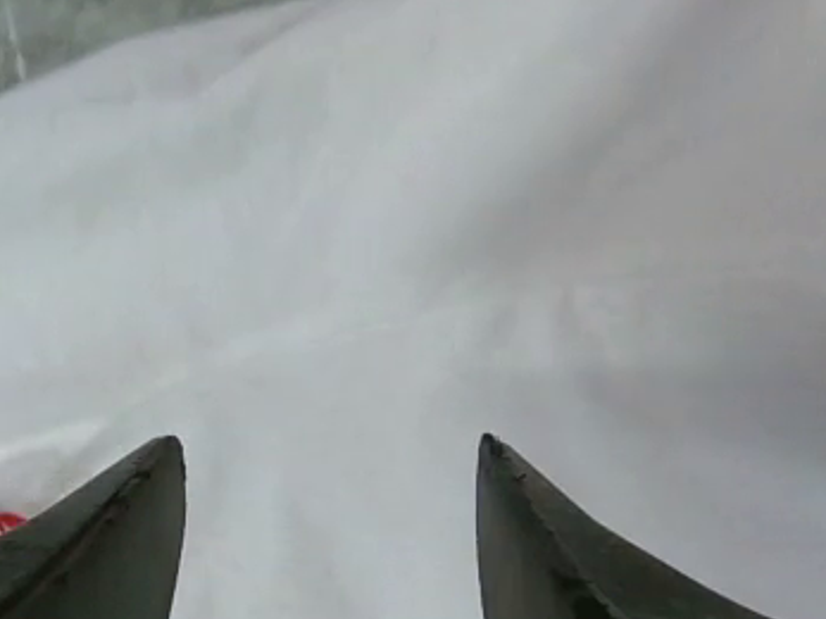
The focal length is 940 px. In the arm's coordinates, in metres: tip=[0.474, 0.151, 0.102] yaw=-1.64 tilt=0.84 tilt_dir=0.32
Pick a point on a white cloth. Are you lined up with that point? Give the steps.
White cloth: at (665, 182)
Going straight down, the gripper lands at: (475, 385)
Gap right in the picture ≈ 0.042 m
Gap up in the picture ≈ 0.047 m
Picture right, in the arm's axes = (cos(yaw), sin(yaw)) = (cos(-1.64), sin(-1.64)) = (-0.069, -0.998)
Picture up, in the arm's axes = (-sin(yaw), cos(yaw)) = (0.998, -0.069)
Move = gap right × picture right + gap up × picture up = 0.042 × (-0.069, -0.998) + 0.047 × (0.998, -0.069) = (0.044, -0.045) m
Target = tip + move = (0.474, 0.151) + (0.044, -0.045) = (0.518, 0.106) m
Distance to move = √(0.044² + (-0.045)²) = 0.063 m
Lined up (within 0.02 m)? 0.063 ≥ 0.02, so no
